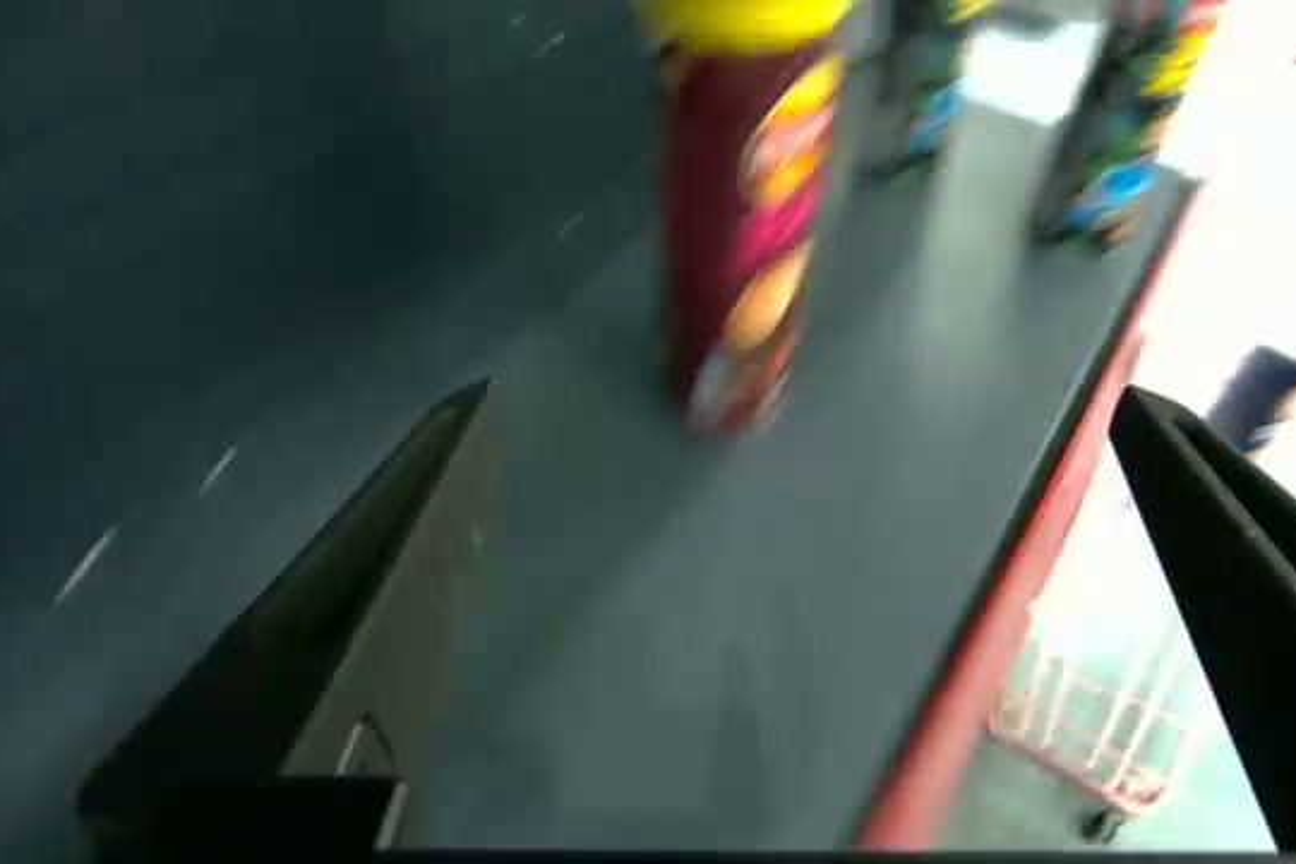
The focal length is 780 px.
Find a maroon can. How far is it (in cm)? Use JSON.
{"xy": [747, 104], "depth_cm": 26.7}
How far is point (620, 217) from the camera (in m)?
0.489
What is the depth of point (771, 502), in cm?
37.8
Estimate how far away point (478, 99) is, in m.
0.364
